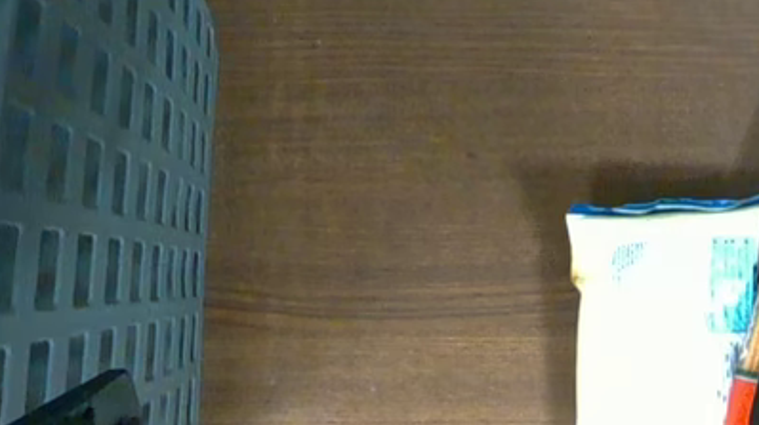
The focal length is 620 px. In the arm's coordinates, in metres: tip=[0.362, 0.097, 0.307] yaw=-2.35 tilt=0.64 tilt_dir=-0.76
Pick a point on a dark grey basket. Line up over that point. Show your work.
Dark grey basket: pixel (29, 143)
Where the gripper would land: (457, 324)
Offset right in the picture ≈ -0.137 m
Offset up in the picture ≈ 0.063 m
Picture right, in the arm's axes = (cos(yaw), sin(yaw)) = (cos(-2.35), sin(-2.35)) = (-0.703, -0.711)
Picture up, in the arm's axes = (-sin(yaw), cos(yaw)) = (0.711, -0.703)
Move = offset right × picture right + offset up × picture up = -0.137 × (-0.703, -0.711) + 0.063 × (0.711, -0.703) = (0.141, 0.053) m
Target = tip + move = (0.362, 0.097) + (0.141, 0.053) = (0.503, 0.150) m
Length of the move = √(0.141² + 0.053²) = 0.151 m
Lined up before moving (within 0.02 m)? 0.151 ≥ 0.02, so no
